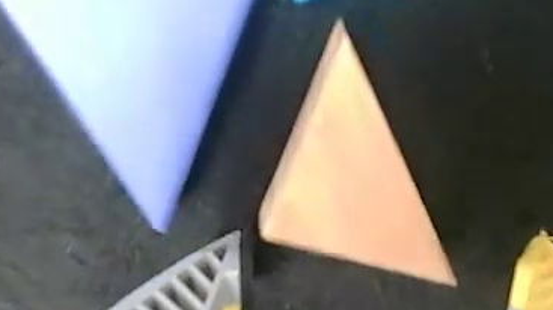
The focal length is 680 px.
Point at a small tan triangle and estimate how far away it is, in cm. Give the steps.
Pixel: (342, 173)
Opposite edges: (258, 213), (399, 152)
Apparent size = √((399 - 258)² + (213 - 152)²) = 154 px
True size ≈ 2.5 cm
Depth = focal length × true size / apparent size = 680 × 2.5 / 154 = 11.0 cm
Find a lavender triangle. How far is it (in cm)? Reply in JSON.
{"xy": [148, 21], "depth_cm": 8.8}
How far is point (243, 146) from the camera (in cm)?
10.7
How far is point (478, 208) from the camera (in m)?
0.113
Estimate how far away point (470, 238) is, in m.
0.117
